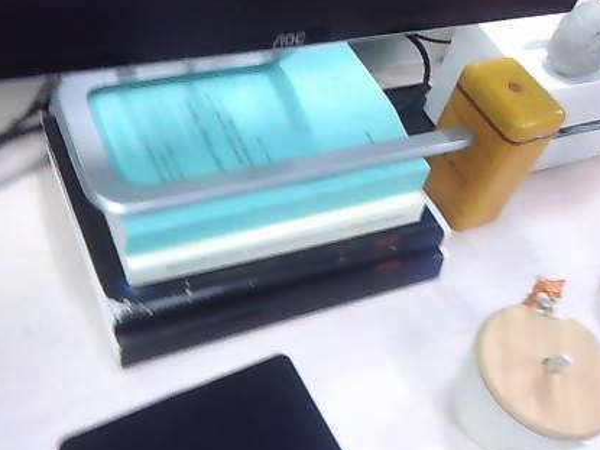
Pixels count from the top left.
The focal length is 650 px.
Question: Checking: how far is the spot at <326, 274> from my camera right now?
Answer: 53.2cm

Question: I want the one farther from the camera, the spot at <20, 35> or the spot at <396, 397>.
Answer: the spot at <396, 397>

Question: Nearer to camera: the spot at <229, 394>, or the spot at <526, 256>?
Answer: the spot at <229, 394>

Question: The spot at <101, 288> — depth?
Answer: 46.5cm

